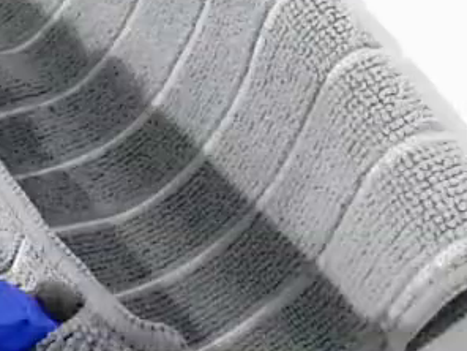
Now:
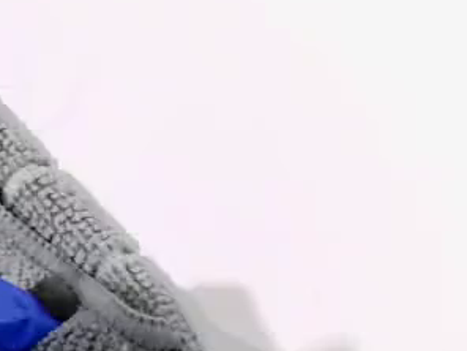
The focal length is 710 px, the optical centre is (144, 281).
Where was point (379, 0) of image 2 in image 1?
out of view
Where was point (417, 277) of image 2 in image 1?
out of view
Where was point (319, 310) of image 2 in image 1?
out of view
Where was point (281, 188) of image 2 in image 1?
out of view
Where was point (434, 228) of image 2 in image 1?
out of view
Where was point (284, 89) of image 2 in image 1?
out of view
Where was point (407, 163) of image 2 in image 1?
out of view
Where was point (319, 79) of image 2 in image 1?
out of view
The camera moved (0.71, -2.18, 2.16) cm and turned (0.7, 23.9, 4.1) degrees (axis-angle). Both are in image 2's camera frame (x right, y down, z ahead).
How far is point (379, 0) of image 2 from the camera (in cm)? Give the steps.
In image 1: out of view, so can't triangulate
Depth ≈ 11.7 cm
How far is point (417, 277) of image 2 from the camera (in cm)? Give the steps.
In image 1: out of view, so can't triangulate
Depth ≈ 12.6 cm
